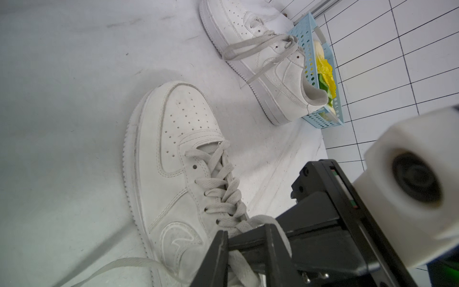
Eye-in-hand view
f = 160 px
### Tell me which way, left or right, the TCP should go for the shoe at column 265, row 56.
right

### Vertical misalignment, gripper frame, to the shoe at column 265, row 56: how much and which way? I need it in cm.
Roughly 8.9 cm up.

### Forward gap along the gripper's axis between gripper tips and the shoe at column 265, row 56? I need it in cm.
24.7 cm or so.

